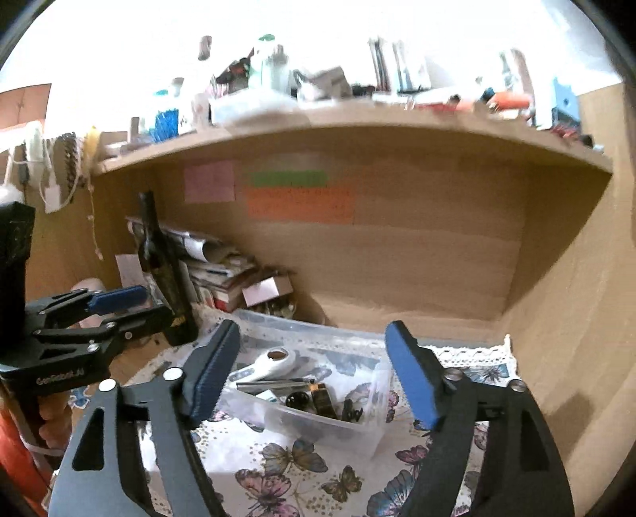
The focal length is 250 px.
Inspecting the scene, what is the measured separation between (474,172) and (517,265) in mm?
183

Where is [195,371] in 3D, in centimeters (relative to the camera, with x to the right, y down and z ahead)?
(-4.1, 3.8, 7.4)

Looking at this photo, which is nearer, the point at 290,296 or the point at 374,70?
the point at 374,70

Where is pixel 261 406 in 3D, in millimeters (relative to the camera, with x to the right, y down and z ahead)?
(-54, 153, 228)

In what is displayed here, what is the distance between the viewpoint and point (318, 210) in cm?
42.6

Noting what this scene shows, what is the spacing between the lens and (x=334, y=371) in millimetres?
358

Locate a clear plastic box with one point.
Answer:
[358,430]

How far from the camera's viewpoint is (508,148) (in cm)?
16.5

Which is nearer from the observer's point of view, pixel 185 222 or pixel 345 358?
pixel 345 358

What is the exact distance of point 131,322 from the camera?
12.3cm

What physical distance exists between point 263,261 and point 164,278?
0.206 m

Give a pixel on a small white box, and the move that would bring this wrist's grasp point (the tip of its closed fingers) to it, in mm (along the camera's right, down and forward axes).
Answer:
(264, 290), offset (-85, 11, 302)

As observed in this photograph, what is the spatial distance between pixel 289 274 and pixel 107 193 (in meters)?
0.430

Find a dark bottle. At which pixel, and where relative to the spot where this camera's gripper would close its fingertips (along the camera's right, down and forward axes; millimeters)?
(167, 286), offset (-247, 2, 238)

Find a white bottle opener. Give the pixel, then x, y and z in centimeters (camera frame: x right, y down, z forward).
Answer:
(264, 364), at (-6.8, 14.5, 33.1)

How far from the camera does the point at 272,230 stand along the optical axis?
1.536 ft

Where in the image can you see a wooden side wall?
[569, 318]

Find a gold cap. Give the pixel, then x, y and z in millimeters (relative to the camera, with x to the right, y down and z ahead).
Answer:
(318,386), at (9, 172, 314)

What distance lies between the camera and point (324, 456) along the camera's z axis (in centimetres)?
22.1

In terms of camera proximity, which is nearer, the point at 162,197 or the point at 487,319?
the point at 487,319

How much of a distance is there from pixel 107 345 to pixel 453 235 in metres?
0.449

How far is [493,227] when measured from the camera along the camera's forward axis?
32.7 centimetres

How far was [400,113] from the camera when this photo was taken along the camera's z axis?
0.494 feet
